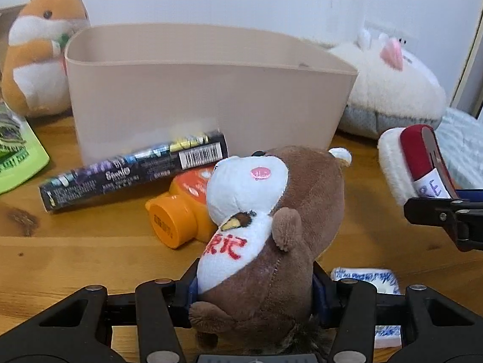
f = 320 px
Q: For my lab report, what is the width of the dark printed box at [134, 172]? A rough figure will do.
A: ~1 in
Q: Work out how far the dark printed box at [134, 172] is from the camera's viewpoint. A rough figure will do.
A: ~9 in
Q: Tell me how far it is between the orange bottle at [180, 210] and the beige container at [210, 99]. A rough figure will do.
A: ~4 in
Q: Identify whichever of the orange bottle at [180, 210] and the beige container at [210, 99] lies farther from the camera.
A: The beige container
